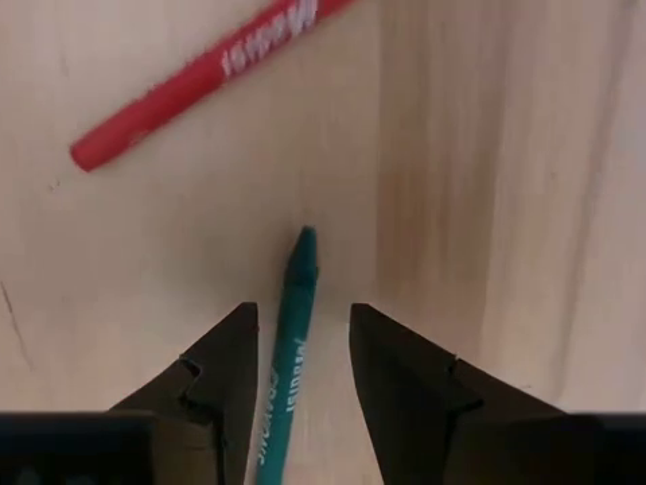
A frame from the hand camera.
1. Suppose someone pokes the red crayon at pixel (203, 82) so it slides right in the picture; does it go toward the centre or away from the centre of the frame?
toward the centre
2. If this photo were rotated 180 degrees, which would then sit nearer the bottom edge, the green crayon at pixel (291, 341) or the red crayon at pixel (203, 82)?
the red crayon
